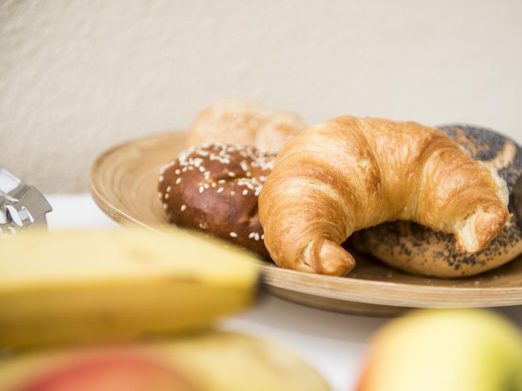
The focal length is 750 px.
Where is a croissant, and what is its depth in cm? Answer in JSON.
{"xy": [373, 190], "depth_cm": 38.6}
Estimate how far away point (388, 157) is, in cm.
39.9
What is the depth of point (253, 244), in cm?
40.6
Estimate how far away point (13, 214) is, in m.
0.37
